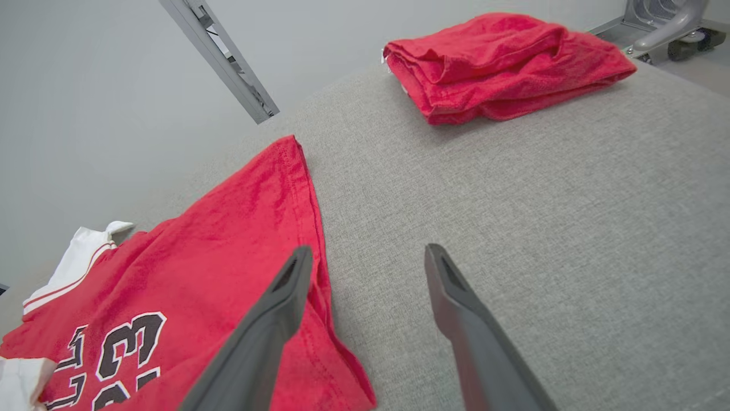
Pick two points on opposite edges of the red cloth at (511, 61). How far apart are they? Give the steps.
Physical span ≈ 13.9 cm
Edges: (407, 93), (596, 37)
Apparent span = sqrt((596 - 407)^2 + (93 - 37)^2) = 197 px
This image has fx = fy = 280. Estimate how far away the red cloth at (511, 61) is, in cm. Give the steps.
Depth = focal length * physical span / apparent span = 280 * 13.9 / 197 = 19.8 cm
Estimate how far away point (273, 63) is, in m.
0.625
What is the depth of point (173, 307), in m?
0.216
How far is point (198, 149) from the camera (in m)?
0.698
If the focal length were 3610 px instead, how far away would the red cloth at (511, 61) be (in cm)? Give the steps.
Depth = focal length * physical span / apparent span = 3610 * 13.9 / 197 = 254.7 cm
